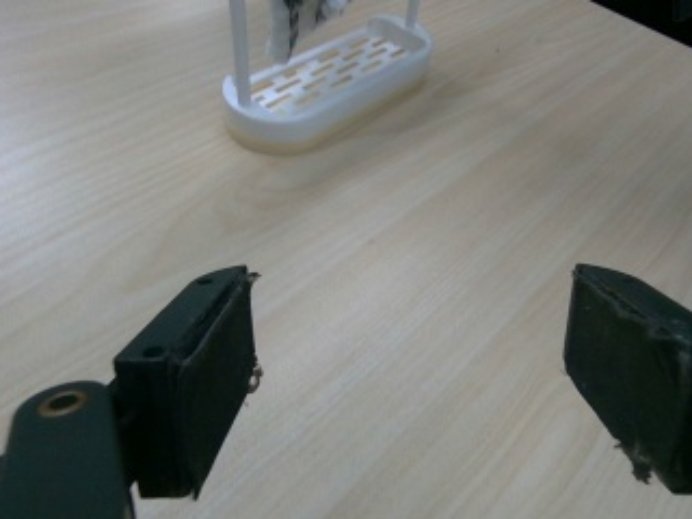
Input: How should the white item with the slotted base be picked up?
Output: Grip an upright post gently and keep it level.
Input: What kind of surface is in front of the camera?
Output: It is a pale tabletop with a wood-grain look.
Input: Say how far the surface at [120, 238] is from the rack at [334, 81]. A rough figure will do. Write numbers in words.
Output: Seventeen centimetres
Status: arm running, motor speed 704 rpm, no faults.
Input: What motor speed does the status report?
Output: The reported motor speed is 704 rpm.
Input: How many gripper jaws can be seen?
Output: Two gripper jaws can be seen.
